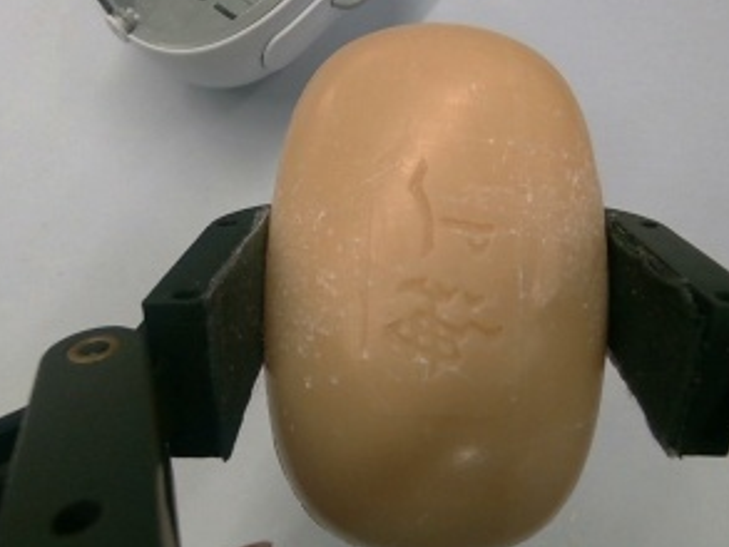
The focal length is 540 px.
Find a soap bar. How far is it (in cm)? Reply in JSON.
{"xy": [436, 254], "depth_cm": 7.6}
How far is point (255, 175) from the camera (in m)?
0.218
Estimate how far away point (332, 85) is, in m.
0.088
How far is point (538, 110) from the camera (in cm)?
8.3
